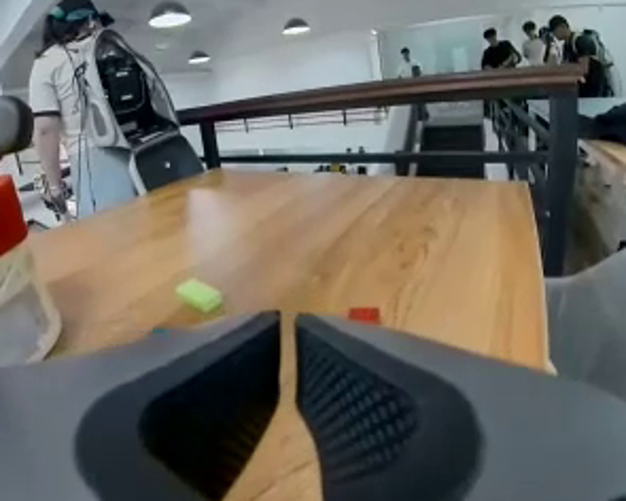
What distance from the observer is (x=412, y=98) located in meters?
0.798

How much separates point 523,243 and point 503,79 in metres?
0.505

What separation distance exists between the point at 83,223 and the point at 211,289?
553 millimetres

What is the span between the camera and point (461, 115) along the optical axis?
5786 mm

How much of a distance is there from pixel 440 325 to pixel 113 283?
1.469 feet

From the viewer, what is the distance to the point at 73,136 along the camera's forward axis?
991 mm

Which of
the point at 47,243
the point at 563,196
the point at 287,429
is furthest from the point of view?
the point at 563,196

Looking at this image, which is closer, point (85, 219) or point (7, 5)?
point (85, 219)

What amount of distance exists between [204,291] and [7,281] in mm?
225

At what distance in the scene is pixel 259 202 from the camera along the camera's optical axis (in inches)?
28.65

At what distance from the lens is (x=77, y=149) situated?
1005 millimetres

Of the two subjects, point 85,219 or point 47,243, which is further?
point 85,219

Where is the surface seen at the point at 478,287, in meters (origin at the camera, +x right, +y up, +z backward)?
(0.191, -0.049, -0.364)

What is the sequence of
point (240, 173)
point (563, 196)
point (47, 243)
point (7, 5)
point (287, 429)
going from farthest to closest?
point (7, 5), point (240, 173), point (563, 196), point (47, 243), point (287, 429)

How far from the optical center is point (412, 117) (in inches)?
211.35

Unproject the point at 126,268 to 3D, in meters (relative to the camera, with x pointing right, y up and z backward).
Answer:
(-0.305, -0.042, -0.494)

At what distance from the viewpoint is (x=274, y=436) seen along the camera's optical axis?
0.787 ft

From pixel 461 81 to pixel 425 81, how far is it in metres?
0.097

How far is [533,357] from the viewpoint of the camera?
0.860ft

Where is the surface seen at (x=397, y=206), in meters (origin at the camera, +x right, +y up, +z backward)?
(0.163, 0.079, -0.608)

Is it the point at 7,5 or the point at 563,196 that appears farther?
the point at 7,5

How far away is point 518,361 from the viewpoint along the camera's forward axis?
264mm

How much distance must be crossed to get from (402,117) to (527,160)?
461.9 centimetres
